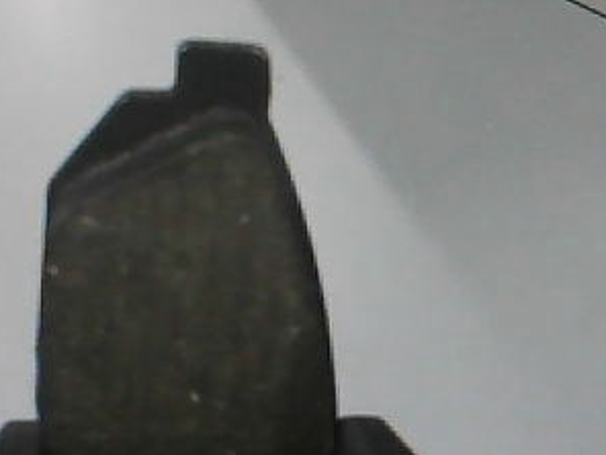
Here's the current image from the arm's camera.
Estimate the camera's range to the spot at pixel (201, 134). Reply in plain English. Relative to the camera, the spot at pixel (201, 134) sits at a depth of 0.12 m.
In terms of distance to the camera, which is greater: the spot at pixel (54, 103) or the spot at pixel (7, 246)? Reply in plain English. Of the spot at pixel (54, 103) and the spot at pixel (7, 246), the one with the larger depth is the spot at pixel (54, 103).
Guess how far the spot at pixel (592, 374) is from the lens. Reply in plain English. In camera coordinates, the spot at pixel (592, 374) has a depth of 1.46 m.
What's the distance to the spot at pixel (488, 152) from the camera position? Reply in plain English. The camera sees the spot at pixel (488, 152) at a depth of 1.72 m.
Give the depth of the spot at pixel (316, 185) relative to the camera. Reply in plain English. The spot at pixel (316, 185) lies at roughly 1.57 m from the camera.
